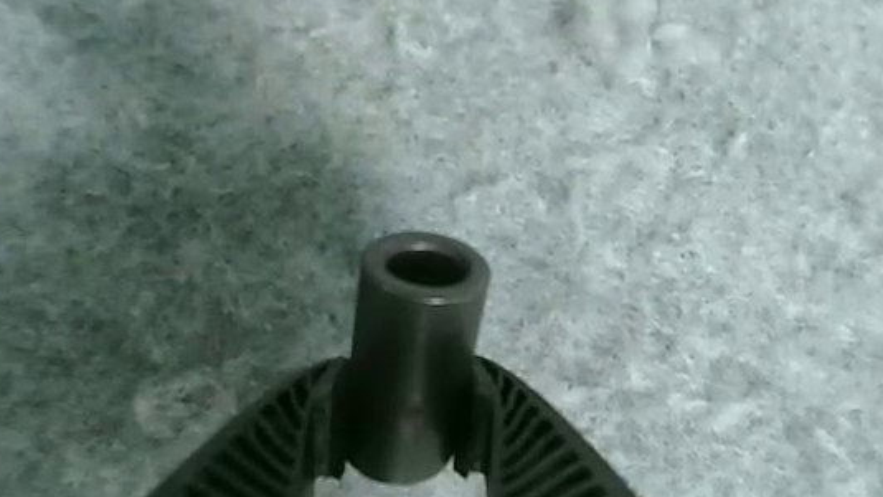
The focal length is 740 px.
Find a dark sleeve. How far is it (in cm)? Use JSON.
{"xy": [415, 336], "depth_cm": 10.7}
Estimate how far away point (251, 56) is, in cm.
16.1
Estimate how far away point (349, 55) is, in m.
0.17
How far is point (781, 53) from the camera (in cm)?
18.8
